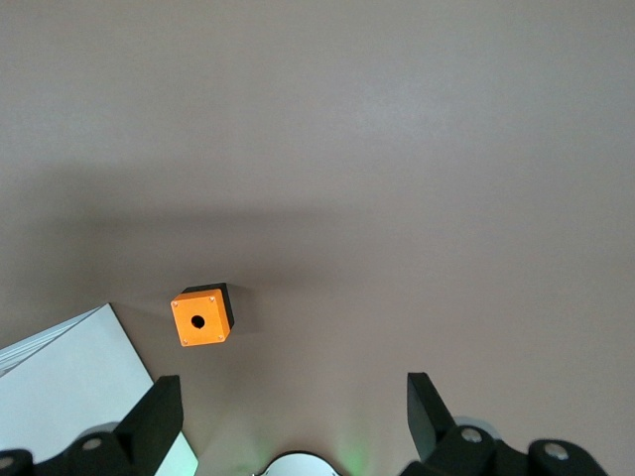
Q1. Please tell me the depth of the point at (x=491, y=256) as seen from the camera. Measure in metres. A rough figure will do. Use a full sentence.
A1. Looking through the camera, the point at (x=491, y=256) is about 0.61 meters away.

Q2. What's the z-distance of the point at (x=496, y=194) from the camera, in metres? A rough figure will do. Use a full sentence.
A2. From the lens, the point at (x=496, y=194) is about 0.59 meters away.

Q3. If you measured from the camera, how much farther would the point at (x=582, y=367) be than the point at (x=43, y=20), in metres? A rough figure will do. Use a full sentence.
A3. The depth of the point at (x=582, y=367) minus the depth of the point at (x=43, y=20) comes out to 0.09 meters.

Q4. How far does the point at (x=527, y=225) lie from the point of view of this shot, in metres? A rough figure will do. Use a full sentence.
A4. Along the camera's viewing axis, the point at (x=527, y=225) is 0.60 meters out.

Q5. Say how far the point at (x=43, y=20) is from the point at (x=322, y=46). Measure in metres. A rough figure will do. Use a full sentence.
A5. The point at (x=43, y=20) and the point at (x=322, y=46) sit about 0.42 meters from each other.

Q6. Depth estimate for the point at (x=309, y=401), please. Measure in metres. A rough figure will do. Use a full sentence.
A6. Looking through the camera, the point at (x=309, y=401) is about 0.69 meters away.

